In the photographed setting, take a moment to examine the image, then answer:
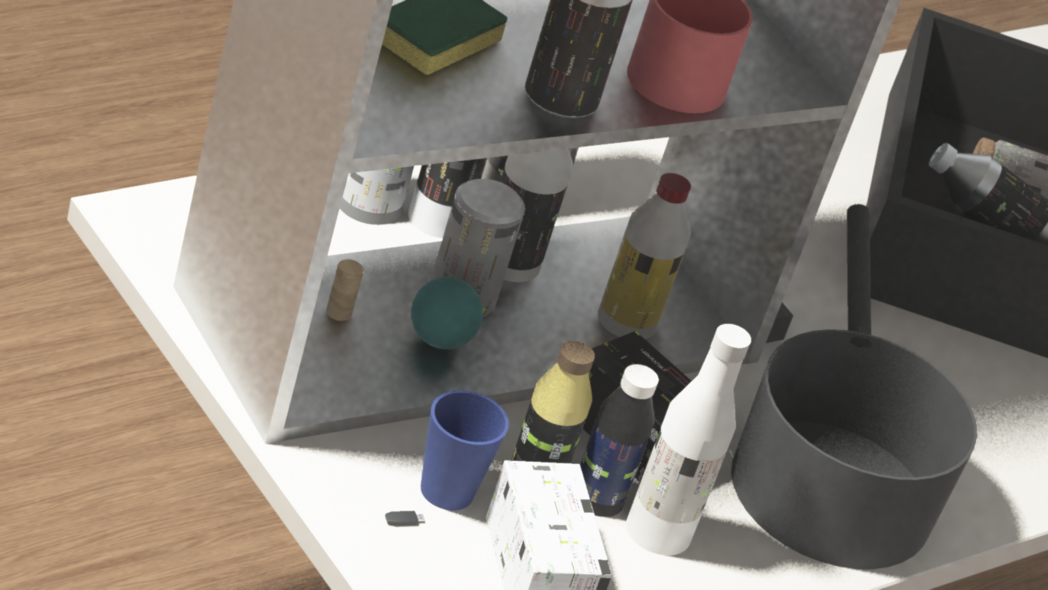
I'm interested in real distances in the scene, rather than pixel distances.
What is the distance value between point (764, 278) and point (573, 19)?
43.8 cm

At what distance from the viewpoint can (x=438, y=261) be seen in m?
2.485

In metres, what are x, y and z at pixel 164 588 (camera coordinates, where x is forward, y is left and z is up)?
(3.060, 0.415, -0.339)

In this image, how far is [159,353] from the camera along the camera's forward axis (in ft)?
11.077

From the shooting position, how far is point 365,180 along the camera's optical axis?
8.430ft

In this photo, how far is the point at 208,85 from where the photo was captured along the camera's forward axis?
385.7cm

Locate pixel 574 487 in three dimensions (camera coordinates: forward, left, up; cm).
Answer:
(226.7, -4.3, -16.4)

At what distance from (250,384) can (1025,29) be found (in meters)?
1.301

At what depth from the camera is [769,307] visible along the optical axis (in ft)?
8.308

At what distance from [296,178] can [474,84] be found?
0.182m

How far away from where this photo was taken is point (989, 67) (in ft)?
9.739

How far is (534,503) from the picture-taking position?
2238 mm

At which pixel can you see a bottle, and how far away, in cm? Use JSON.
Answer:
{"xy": [647, 260], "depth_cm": 247.8}

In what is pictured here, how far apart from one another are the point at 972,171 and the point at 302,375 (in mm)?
793

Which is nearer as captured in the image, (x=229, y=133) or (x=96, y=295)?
(x=229, y=133)

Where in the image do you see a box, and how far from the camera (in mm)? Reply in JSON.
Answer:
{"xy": [546, 529], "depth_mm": 2216}

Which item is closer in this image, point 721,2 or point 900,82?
point 721,2

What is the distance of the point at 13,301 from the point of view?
11.102 ft

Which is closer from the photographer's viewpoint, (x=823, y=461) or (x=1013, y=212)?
(x=823, y=461)
